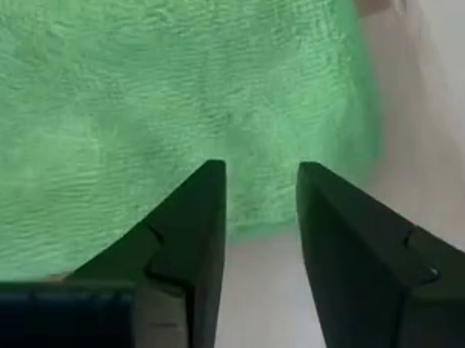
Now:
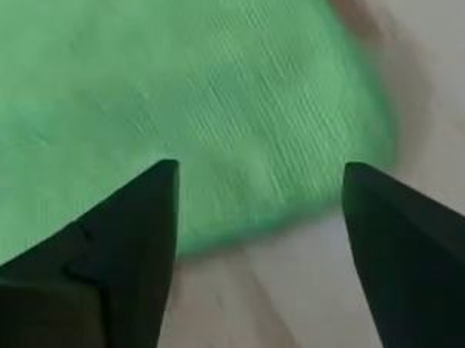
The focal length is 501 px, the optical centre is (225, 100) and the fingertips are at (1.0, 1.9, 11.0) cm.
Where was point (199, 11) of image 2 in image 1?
out of view
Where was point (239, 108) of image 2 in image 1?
[191, 80]
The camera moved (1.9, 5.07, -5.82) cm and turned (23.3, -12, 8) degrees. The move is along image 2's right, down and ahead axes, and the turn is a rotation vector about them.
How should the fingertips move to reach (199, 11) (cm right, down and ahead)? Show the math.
Same point in image 1: out of view, so can't triangulate
Estimated depth ~ 22.3 cm
Right of the camera = (x - centre x) * depth / focal length = (199 - 225) * 22.3 / 501 = -1.2 cm
Down from the camera = (y - centre y) * depth / focal length = (11 - 100) * 22.3 / 501 = -4.0 cm
From the fingertips = (right, down, depth) - fingertips = (-1.2, -4.0, 22.3) - (1.0, 1.9, 11.0) = (-2.2, -5.9, 11.3) cm
Would closing now pinch that exact spot? no
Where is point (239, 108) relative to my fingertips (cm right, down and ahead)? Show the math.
Same point in image 1: (191, 80)
Lens distortion: small
Corrected for the turn = (191, 80) rotated by (-23.3, 12, -8) degrees = (312, 291)
Shift in y = 291 - 108 = 183 px
Pixels from centre = 291 - 100 = 191 px
Depth = (focal length * move down - pixels from centre * move ahead) / shift = (501 * 5.07 - 191 * (-5.82)) / 183 = (2540.07 - (-1111.62)) / 183 = 3651.69 / 183 = 20.0 cm
Right of the camera = (x - centre x) * depth / focal length = (239 - 225) * 20.0 / 501 = 0.6 cm
Down from the camera = (y - centre y) * depth / focal length = (108 - 100) * 20.0 / 501 = 0.3 cm
From the fingertips = (right, down, depth) - fingertips = (0.6, 0.3, 20.0) - (1.0, 1.9, 11.0) = (-0.4, -1.6, 9.0) cm
Would closing now pinch that exact spot? no
